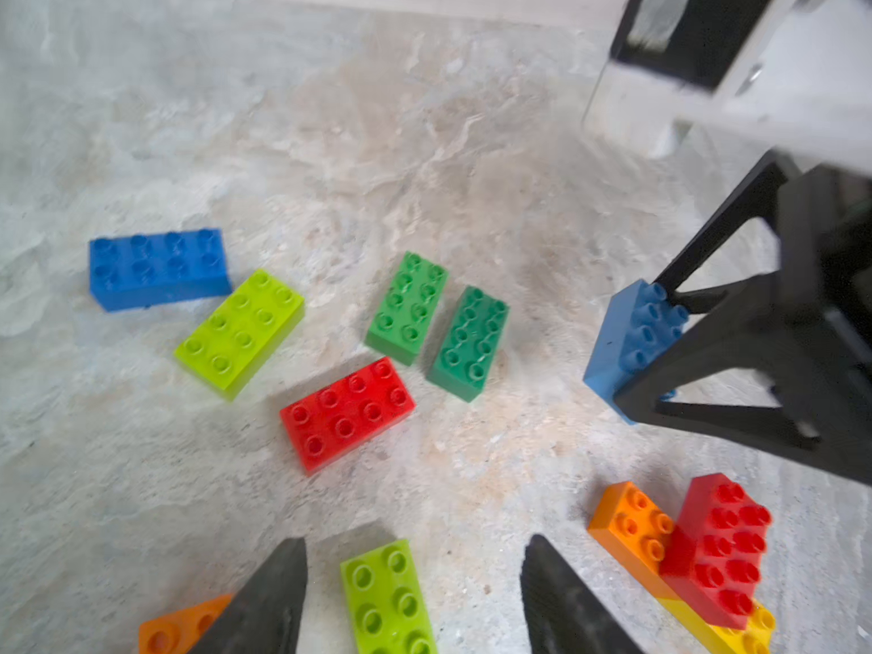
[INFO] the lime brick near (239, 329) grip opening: 1.3 inches
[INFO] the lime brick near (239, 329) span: 2.4 inches
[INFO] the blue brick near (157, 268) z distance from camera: 7.9 inches
